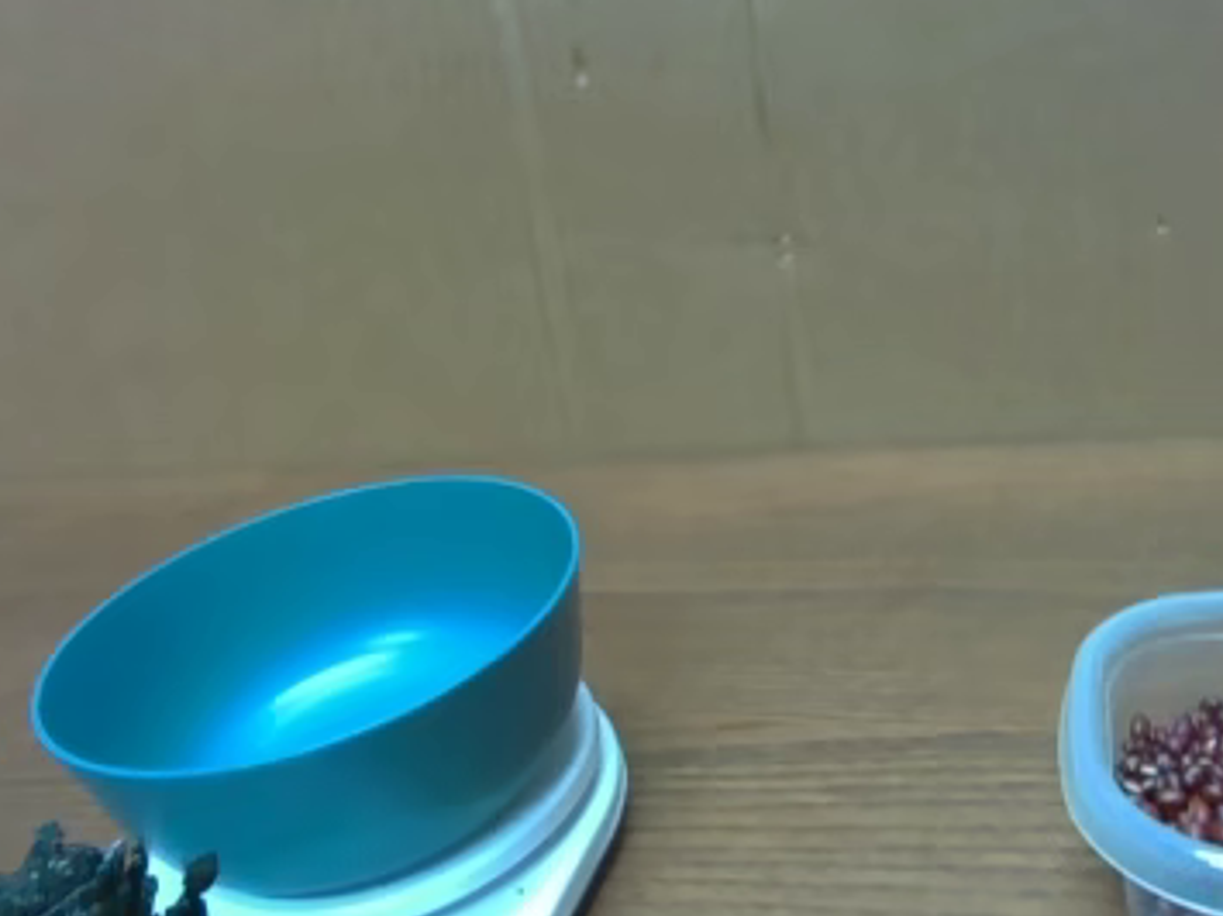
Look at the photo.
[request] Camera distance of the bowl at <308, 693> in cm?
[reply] 41.1 cm
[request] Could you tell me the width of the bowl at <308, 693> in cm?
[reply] 13.9 cm
